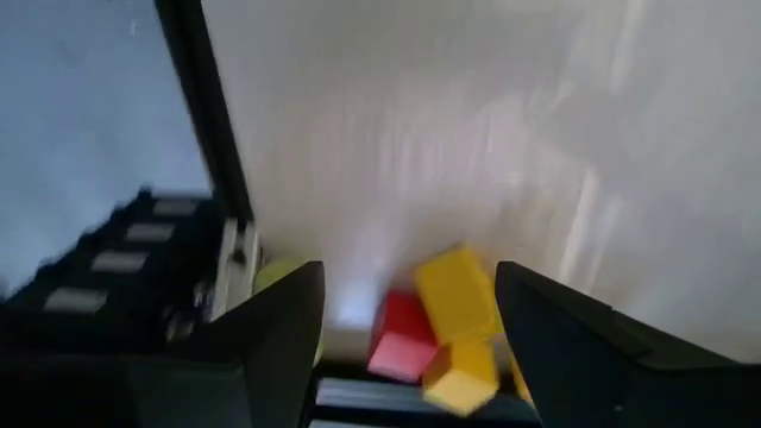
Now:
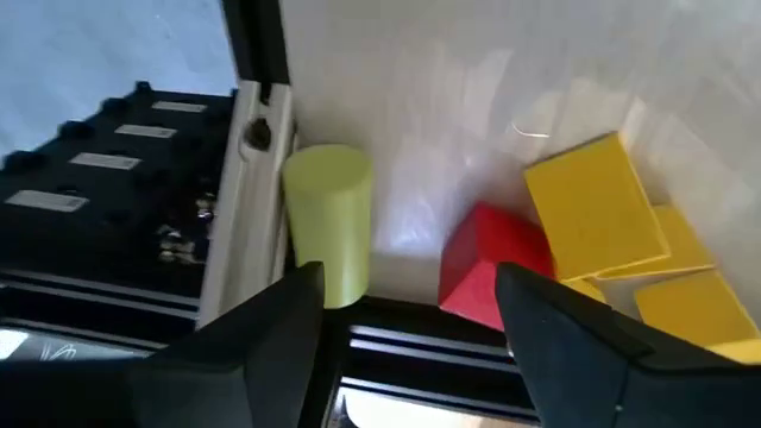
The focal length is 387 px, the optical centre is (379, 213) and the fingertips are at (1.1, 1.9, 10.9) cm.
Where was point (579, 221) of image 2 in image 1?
[447, 301]
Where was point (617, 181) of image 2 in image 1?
[466, 274]
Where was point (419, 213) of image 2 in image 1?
[350, 299]
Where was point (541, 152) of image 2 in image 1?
[424, 255]
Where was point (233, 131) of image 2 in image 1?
[222, 256]
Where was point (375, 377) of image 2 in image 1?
[335, 418]
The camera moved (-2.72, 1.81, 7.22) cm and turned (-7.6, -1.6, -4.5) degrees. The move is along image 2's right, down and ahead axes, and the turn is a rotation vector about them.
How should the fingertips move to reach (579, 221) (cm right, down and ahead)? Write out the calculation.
In image 1: (447, 301)
Lens distortion: small
Without the rotation = (447, 301) rotated by (7.6, 1.6, 4.5) degrees = (452, 254)
Disparity in x = 452 - 579 = -127 px
Pixels from centre = 452 - 379 = 73 px
Depth = (focal length · move right - pixels from centre · move ahead) / disparity = (387 · (-2.72) - 73 · 7.22) / (-127) = (-1052.64 - 527.06) / (-127) = -1579.7 / (-127) = 12.4 cm
Right of the camera = (x - centre x) · depth / focal length = (579 - 379) · 12.4 / 387 = 6.4 cm
Down from the camera = (y - centre y) · depth / focal length = (221 - 213) · 12.4 / 387 = 0.3 cm
Offset = (right, down, depth) - fingertips = (6.4, 0.3, 12.4) - (1.1, 1.9, 10.9) = (5.3, -1.6, 1.5) cm
Between the fingers? no
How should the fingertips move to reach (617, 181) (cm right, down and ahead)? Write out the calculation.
In image 1: (466, 274)
Lens distortion: small
Without the rotation = (466, 274) rotated by (7.6, 1.6, 4.5) degrees = (473, 229)
Disparity in x = 473 - 617 = -144 px
Pixels from centre = 473 - 379 = 94 px
Depth = (focal length · move right - pixels from centre · move ahead) / disparity = (387 · (-2.72) - 94 · 7.22) / (-144) = (-1052.64 - 678.68) / (-144) = -1731.32 / (-144) = 12.0 cm
Right of the camera = (x - centre x) · depth / focal length = (617 - 379) · 12.0 / 387 = 7.4 cm
Down from the camera = (y - centre y) · depth / focal length = (181 - 213) · 12.0 / 387 = -1.0 cm
Offset = (right, down, depth) - fingertips = (7.4, -1.0, 12.0) - (1.1, 1.9, 10.9) = (6.3, -2.9, 1.1) cm
Between the fingers? no
